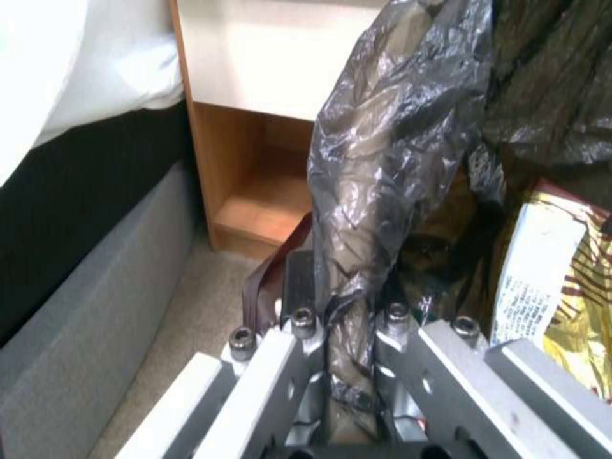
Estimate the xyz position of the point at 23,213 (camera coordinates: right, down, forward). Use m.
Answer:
(-0.284, -0.013, 0.310)

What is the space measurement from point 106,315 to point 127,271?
0.053 metres

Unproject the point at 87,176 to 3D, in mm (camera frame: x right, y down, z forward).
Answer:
(-270, -50, 382)

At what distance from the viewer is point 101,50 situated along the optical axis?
38.3 cm

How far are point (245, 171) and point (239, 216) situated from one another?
0.407 feet

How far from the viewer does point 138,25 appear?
1.425 ft

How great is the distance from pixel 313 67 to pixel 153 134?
267mm

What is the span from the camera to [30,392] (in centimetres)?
31.9

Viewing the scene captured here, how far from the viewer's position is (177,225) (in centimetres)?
56.7

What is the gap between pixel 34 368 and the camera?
1.055 feet

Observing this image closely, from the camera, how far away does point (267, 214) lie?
704 mm

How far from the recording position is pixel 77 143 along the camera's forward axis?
1.209 ft

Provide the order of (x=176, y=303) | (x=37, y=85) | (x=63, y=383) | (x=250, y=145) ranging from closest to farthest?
(x=37, y=85) < (x=63, y=383) < (x=176, y=303) < (x=250, y=145)

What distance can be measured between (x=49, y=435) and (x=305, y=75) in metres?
0.468

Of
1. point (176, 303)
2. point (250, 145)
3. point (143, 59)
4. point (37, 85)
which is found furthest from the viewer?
point (250, 145)

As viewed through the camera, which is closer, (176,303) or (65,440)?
(65,440)

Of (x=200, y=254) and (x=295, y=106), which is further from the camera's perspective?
(x=200, y=254)

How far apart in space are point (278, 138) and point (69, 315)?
62.6 cm

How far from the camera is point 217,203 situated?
2.280ft

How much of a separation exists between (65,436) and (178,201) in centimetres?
30.9

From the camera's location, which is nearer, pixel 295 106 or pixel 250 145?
pixel 295 106

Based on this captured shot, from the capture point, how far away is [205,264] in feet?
2.216

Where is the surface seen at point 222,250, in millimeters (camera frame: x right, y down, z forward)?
(-188, 34, 707)
